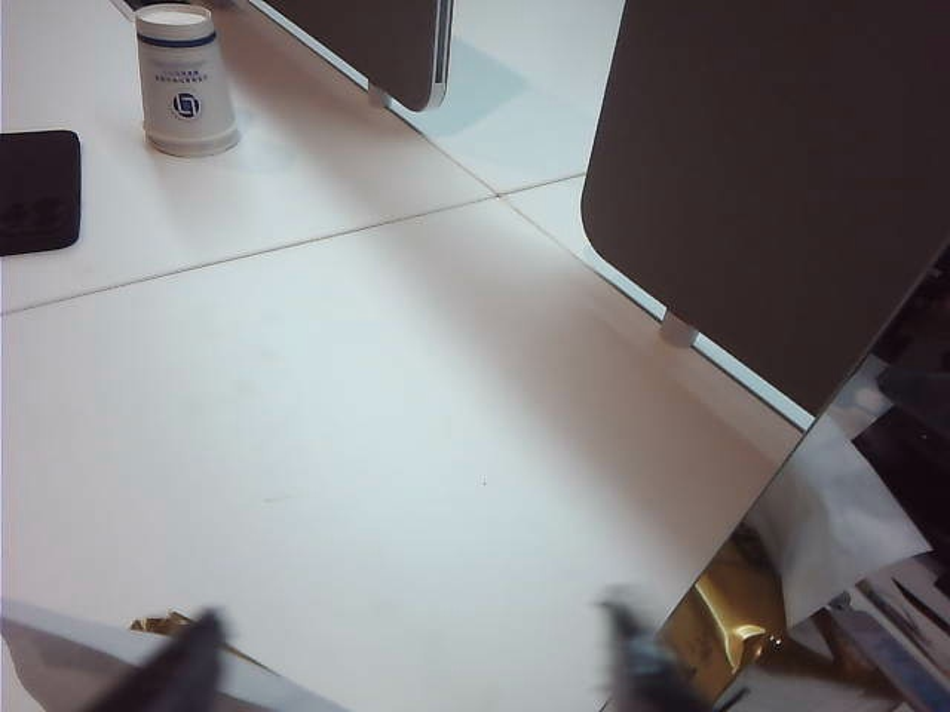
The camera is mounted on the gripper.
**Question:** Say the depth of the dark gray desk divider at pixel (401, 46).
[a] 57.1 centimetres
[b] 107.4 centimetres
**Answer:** [a]

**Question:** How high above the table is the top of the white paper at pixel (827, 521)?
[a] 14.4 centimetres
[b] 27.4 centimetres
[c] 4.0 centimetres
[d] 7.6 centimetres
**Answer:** [a]

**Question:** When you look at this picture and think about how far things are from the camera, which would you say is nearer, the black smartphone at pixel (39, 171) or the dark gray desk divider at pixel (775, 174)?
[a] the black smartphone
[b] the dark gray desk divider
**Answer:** [b]

